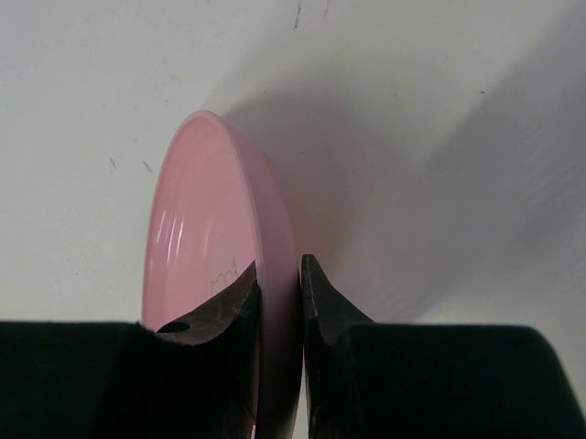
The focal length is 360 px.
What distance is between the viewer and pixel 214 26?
22.6 cm

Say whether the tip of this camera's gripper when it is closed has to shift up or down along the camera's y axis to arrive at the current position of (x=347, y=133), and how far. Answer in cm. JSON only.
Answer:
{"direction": "up", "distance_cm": 6.5}

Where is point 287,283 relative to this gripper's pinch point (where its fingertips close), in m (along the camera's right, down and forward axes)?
(0.001, 0.003, -0.028)

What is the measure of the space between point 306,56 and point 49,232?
28.6 centimetres

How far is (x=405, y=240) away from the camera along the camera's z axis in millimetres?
194

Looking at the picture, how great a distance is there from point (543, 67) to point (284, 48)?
0.13 m

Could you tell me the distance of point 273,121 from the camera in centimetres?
21.8

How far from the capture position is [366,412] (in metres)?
0.04

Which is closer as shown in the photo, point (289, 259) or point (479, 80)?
point (289, 259)

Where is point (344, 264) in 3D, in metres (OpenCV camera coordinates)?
(0.025, 0.028, 0.210)

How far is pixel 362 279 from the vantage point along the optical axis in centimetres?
20.7

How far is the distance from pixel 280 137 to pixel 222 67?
0.06 meters

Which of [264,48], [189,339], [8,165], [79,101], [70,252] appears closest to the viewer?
[189,339]

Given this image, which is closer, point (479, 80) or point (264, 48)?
point (479, 80)

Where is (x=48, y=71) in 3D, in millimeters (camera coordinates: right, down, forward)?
(-213, -122, 299)

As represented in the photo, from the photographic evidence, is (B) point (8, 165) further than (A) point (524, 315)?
Yes

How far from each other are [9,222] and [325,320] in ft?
1.32

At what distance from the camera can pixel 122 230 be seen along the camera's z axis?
0.939 feet

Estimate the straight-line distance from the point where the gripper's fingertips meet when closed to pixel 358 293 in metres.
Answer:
0.08

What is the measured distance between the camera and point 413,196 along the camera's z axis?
0.19 meters

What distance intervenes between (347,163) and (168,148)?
12.6cm

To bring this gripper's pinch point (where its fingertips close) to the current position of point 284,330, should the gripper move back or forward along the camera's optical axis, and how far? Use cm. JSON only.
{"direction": "back", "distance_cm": 3.7}

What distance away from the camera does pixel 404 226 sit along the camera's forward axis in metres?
0.19

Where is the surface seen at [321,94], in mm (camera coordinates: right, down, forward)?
(12, -69, 203)

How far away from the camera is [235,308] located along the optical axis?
0.292ft

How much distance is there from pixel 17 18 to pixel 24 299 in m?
0.26

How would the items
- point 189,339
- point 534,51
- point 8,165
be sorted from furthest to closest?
point 8,165 > point 534,51 > point 189,339
